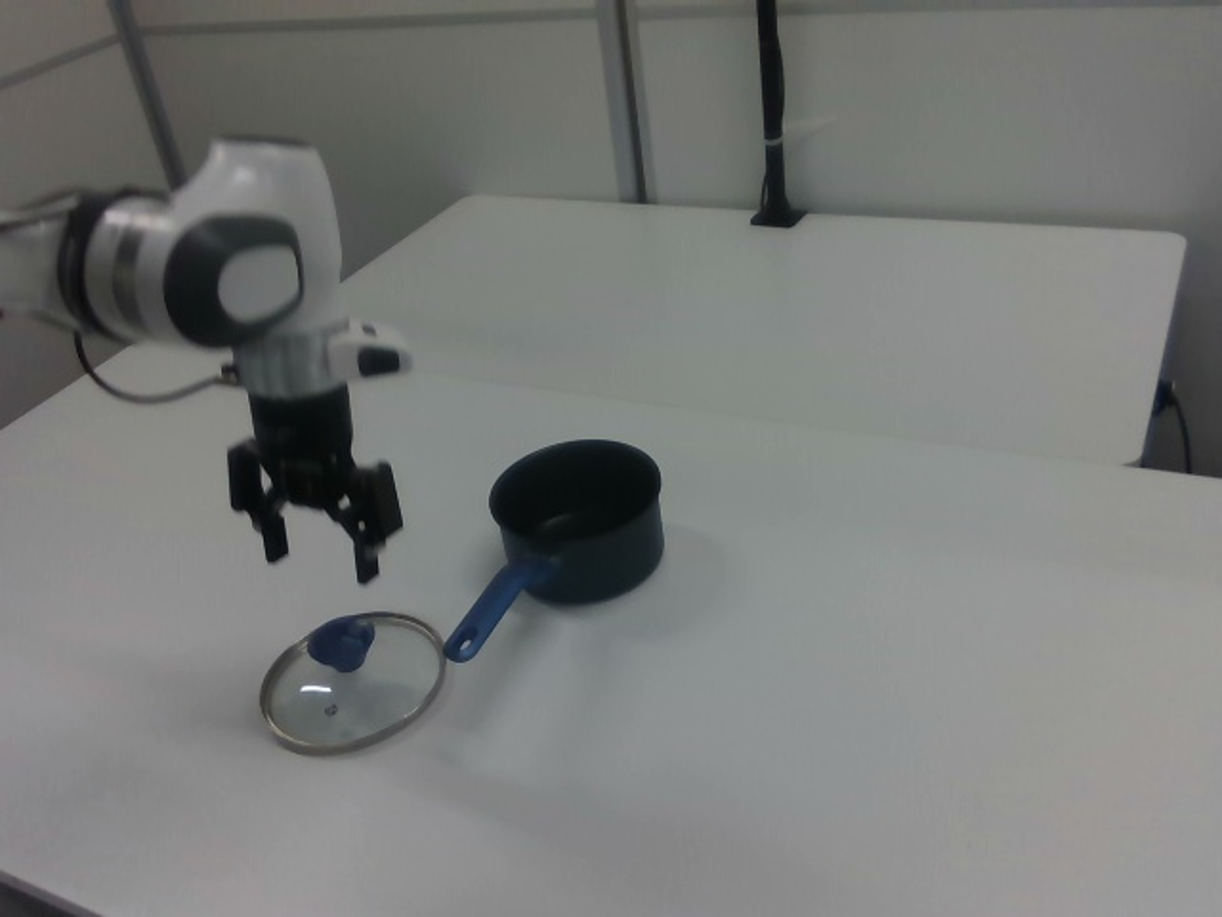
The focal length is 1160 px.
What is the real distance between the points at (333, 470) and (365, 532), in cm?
5.6
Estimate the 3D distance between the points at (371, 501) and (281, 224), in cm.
22.3
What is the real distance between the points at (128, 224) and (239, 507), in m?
0.282
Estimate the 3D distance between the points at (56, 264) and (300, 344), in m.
0.167
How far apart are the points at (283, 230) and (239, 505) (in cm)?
27.0
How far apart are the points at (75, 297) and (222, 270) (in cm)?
11.4
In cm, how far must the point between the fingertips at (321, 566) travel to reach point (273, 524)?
5.3
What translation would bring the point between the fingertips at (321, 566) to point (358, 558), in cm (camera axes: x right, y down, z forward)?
3.8, -1.0, -3.7
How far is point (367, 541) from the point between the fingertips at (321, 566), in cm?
6.8
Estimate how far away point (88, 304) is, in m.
0.774
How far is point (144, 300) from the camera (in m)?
0.745
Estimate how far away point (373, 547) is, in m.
0.935
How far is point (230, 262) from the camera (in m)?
0.747
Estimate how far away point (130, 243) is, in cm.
74.6
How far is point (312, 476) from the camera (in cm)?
91.0
